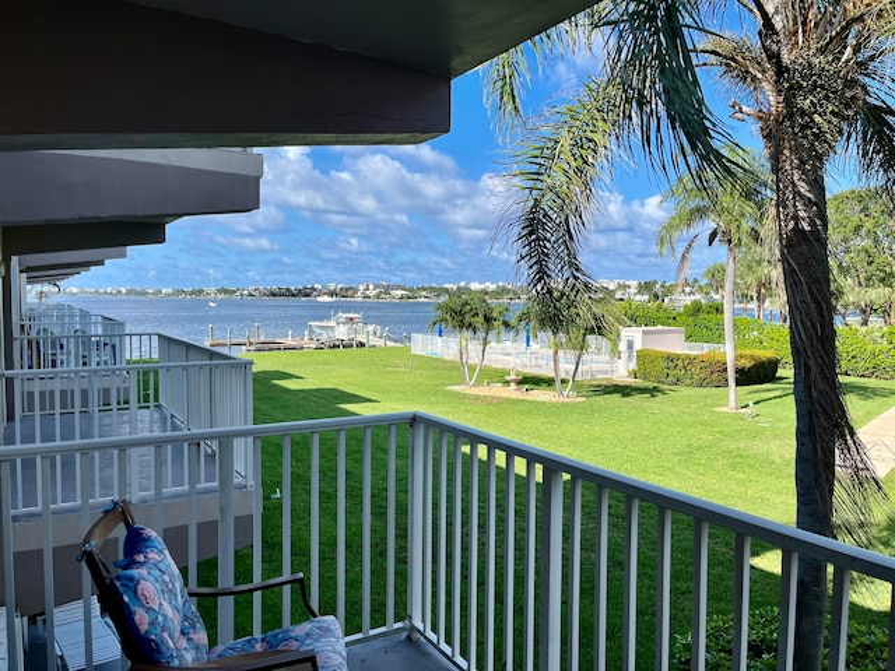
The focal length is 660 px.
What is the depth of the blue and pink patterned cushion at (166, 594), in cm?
181.2
